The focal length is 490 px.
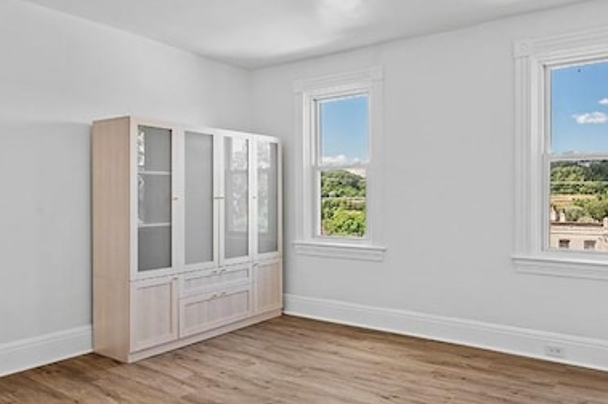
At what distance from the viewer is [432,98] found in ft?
13.2

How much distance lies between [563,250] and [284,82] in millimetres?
3176

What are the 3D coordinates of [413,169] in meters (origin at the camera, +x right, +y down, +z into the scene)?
(0.96, -0.29, 4.16)

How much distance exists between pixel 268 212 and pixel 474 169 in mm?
2079

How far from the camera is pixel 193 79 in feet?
16.1

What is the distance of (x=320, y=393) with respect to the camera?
307 centimetres

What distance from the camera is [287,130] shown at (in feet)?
16.8

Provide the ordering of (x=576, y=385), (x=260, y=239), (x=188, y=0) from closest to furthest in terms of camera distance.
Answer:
(x=576, y=385), (x=188, y=0), (x=260, y=239)

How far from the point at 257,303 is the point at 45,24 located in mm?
2861

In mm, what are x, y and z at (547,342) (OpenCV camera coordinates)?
(1803, 1039, 3411)

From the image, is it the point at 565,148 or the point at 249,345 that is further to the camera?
the point at 249,345

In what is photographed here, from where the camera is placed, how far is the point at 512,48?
3558 millimetres

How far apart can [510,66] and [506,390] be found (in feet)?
7.69

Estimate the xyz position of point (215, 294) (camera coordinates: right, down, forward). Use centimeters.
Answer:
(-74, 80, 437)

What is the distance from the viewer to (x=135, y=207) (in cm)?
385

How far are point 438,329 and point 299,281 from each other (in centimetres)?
158

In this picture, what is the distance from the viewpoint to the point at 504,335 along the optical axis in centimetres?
362

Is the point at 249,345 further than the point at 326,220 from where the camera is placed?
No

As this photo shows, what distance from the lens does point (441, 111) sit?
3968 mm

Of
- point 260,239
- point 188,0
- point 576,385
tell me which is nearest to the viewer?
point 576,385

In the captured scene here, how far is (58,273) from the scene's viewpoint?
3.98m

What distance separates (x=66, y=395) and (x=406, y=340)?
2455 mm
